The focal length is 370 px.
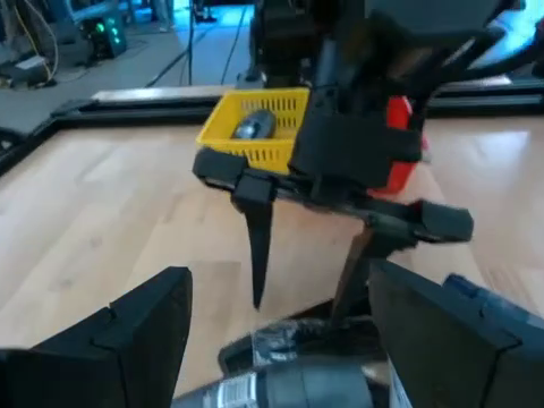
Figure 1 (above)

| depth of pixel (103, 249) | 0.337 metres. |
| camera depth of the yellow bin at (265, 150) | 0.375 metres. |
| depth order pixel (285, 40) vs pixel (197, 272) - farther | Pixel (285, 40). |
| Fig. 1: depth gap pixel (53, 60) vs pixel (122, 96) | 3.218 metres. |
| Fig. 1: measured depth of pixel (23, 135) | 0.515 metres. |
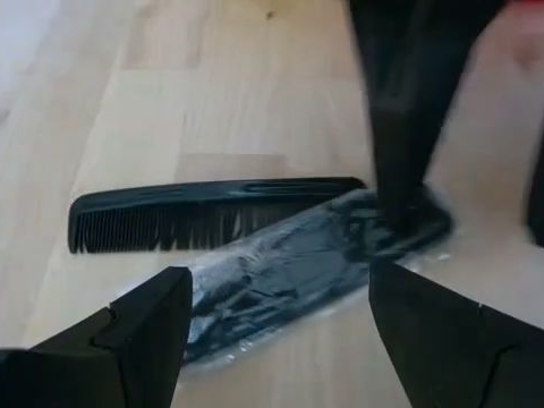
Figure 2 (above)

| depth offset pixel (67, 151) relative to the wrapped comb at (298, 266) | 0.024 metres. |
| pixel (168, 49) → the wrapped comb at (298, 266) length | 0.134 metres. |
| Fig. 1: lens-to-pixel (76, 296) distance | 0.292 metres. |
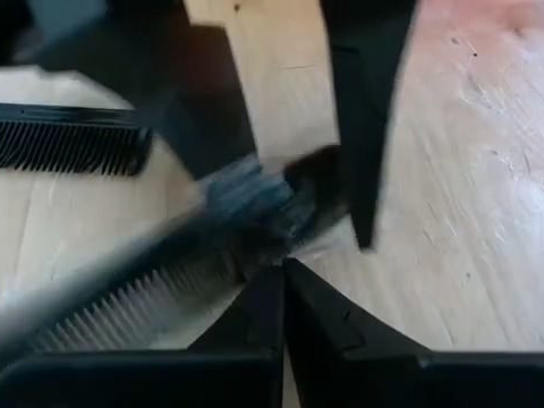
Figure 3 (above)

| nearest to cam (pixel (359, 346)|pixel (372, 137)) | Pixel (359, 346). |
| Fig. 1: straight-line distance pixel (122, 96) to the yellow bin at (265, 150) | 0.402 metres. |
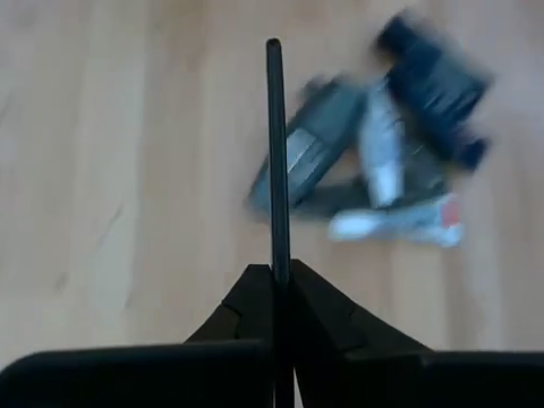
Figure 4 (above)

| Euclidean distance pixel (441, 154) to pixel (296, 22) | 0.164 metres. |
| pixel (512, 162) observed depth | 0.318 metres. |
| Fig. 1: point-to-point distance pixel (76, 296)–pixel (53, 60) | 4.533 metres. |
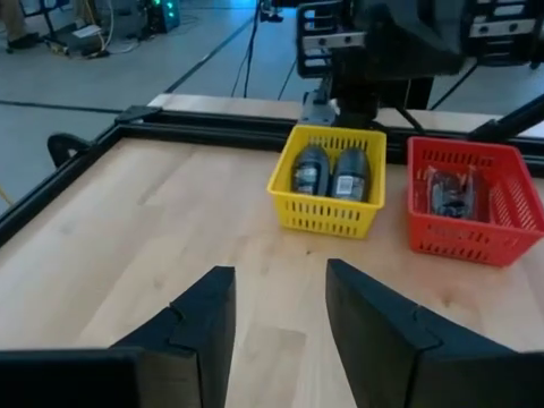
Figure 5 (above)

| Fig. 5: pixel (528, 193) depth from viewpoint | 0.365 metres. |
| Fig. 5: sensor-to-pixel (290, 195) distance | 0.369 metres. |
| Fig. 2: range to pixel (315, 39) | 0.192 metres. |
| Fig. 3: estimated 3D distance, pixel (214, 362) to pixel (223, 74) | 0.091 metres. |
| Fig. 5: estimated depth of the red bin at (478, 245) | 0.349 metres. |
